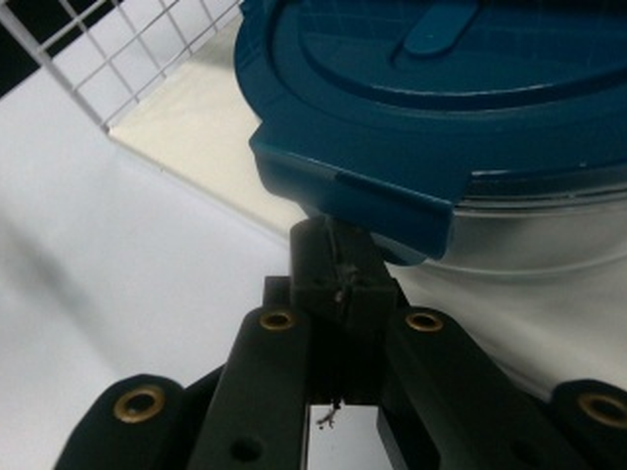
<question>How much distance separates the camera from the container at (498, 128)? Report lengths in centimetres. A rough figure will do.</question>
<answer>8 centimetres</answer>
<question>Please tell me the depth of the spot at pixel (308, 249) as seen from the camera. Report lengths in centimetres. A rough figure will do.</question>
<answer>9 centimetres</answer>
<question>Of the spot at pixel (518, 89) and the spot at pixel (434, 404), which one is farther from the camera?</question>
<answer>the spot at pixel (518, 89)</answer>
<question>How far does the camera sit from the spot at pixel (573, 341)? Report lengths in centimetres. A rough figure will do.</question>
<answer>12 centimetres</answer>
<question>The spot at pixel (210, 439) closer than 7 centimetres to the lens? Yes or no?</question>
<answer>yes</answer>
